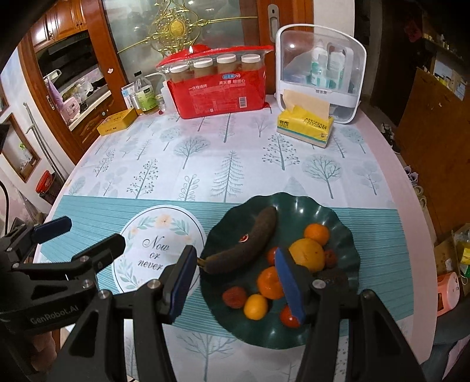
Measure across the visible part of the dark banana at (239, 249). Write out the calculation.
Physical size ≈ 13.1 cm
Endpoints: (207, 274), (277, 220)
Size in the image = √((277 − 207)² + (274 − 220)²) = 88 px
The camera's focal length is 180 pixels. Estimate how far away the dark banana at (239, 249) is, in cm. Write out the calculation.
Depth = focal length × physical size / size in the image = 180 × 13.1 / 88 = 26.8 cm
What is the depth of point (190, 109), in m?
0.498
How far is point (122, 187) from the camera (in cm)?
39.1
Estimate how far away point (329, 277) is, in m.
0.188
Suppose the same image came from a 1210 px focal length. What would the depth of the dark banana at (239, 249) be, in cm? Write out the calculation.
Depth = focal length × physical size / size in the image = 1210 × 13.1 / 88 = 180.1 cm
